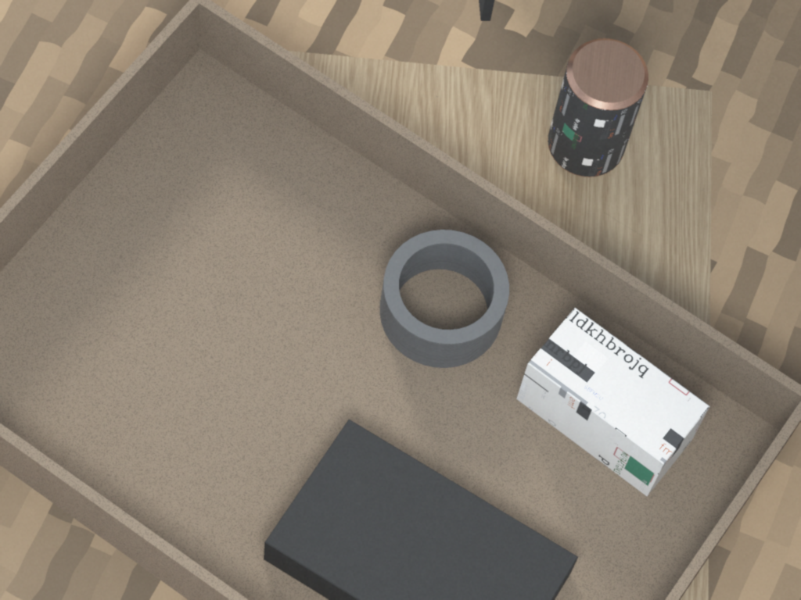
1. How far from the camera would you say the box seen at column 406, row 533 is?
~1.68 m.
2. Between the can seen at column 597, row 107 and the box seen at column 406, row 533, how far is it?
~0.37 m.
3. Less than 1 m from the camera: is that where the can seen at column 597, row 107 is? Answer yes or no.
No.
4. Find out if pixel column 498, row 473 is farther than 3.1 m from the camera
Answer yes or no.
No.
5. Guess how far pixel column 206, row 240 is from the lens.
~1.82 m.
